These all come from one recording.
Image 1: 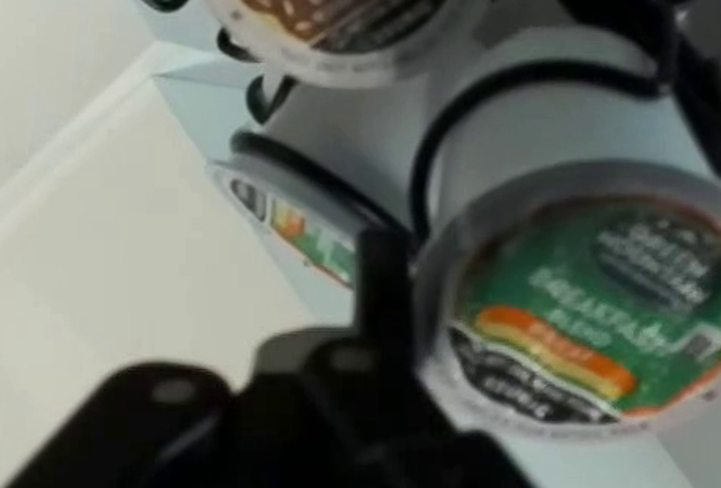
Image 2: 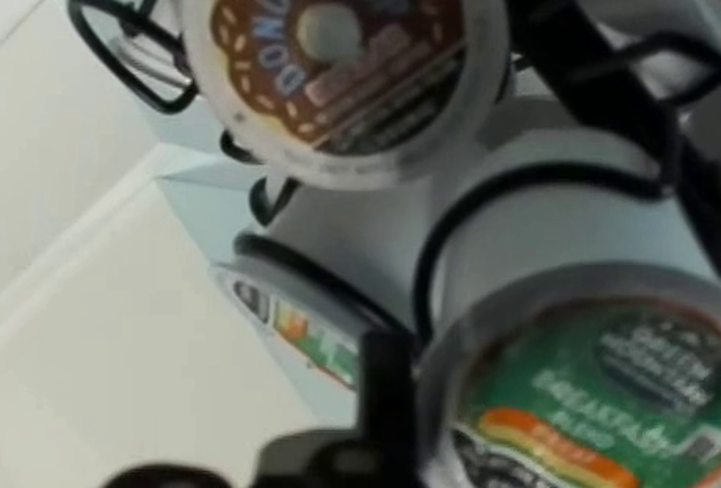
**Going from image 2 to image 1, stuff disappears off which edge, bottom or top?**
Top

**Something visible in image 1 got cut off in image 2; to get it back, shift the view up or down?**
Down

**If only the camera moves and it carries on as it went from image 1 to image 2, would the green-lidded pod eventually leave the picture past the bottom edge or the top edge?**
The bottom edge

